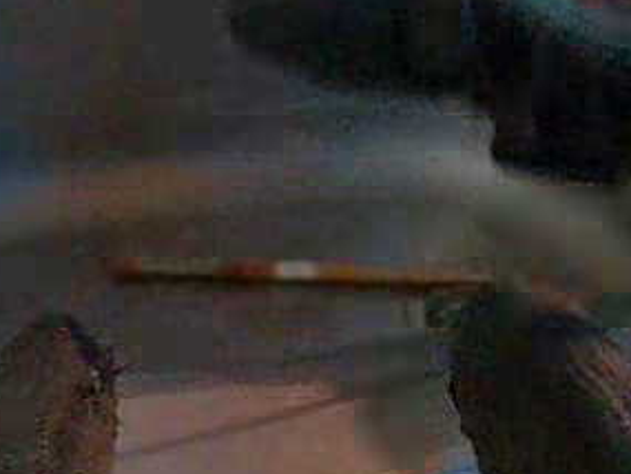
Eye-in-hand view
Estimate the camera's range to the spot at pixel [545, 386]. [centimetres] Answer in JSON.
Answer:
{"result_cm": 8.2}
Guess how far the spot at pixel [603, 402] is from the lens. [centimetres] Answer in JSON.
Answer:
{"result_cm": 7.7}
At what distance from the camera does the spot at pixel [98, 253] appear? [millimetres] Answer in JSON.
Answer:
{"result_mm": 463}
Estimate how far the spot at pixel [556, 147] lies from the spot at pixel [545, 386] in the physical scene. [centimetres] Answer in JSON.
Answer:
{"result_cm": 10.7}
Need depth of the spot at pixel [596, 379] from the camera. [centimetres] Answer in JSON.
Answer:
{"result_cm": 8.0}
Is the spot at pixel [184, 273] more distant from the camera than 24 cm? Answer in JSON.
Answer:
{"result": true}
